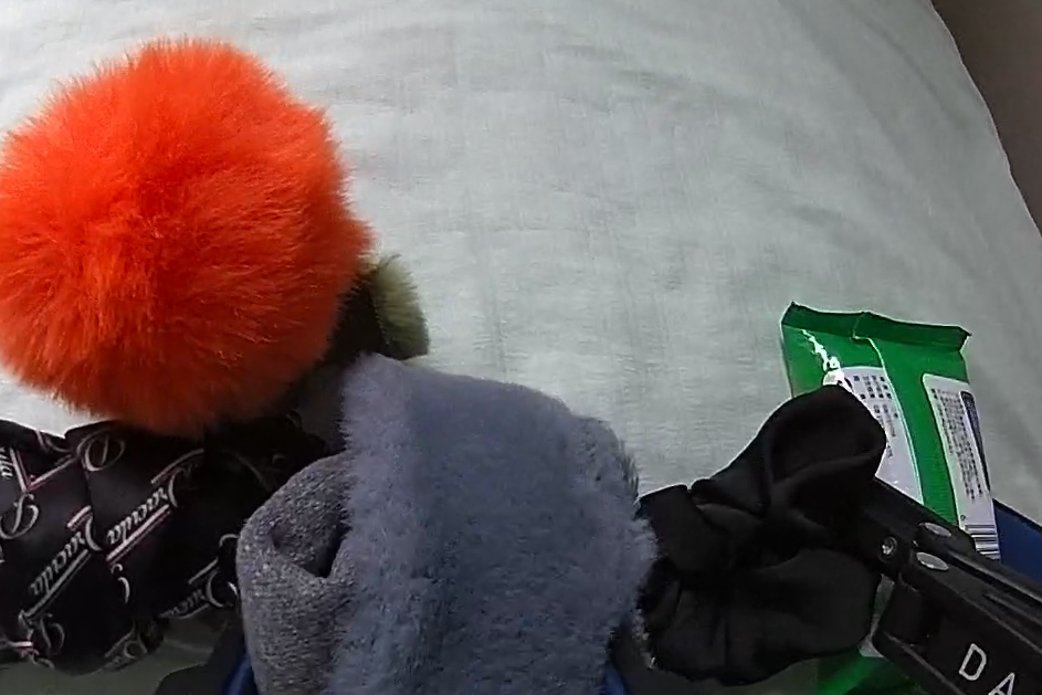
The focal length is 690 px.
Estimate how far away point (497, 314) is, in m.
0.161
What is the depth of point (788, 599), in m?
0.130
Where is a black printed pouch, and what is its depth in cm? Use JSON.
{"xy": [10, 561], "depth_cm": 10.3}
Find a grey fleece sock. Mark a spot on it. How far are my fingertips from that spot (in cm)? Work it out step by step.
Where the fingertips would meet: pixel (428, 626), depth ≈ 13.1 cm
Grey fleece sock: pixel (452, 628), depth ≈ 8.9 cm
Ahead = object depth − fingertip depth = 8.9 − 13.1 = -4.2 cm
Right of the fingertips ≈ 0.3 cm
Down from the fingertips ≈ -1.1 cm
Straight-line distance = √(ahead² + right² + down²) = √((-4.2)² + 0.3² + (-1.1)²) = 4.4 cm
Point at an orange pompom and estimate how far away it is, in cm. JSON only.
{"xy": [165, 241], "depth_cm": 8.8}
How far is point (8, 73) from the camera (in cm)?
15.9
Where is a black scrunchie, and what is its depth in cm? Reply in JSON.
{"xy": [772, 561], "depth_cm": 13.2}
